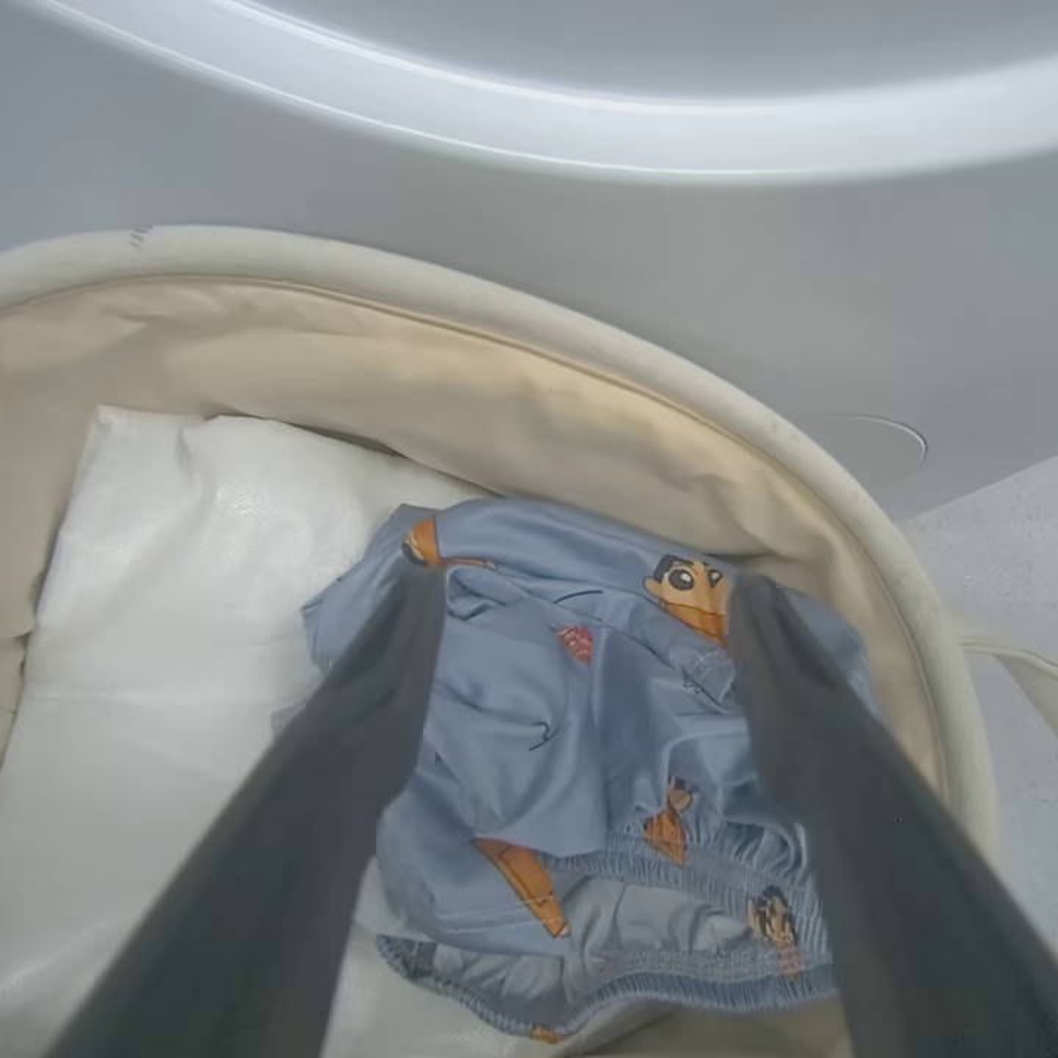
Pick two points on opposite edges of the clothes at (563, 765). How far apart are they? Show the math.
Real span ≈ 17.2 cm
Endpoints: (502, 498), (619, 1005)
Span in pixels = √((619 - 502)² + (1005 - 498)²) = 520 px
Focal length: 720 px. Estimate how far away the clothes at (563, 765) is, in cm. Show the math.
Distance from the camera = focal length × real span / span in pixels = 720 × 17.2 / 520 = 23.8 cm
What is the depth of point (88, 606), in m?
0.270
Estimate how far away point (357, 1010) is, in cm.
23.9
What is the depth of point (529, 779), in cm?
22.2
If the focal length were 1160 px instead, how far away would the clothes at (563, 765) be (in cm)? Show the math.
Distance from the camera = focal length × real span / span in pixels = 1160 × 17.2 / 520 = 38.4 cm
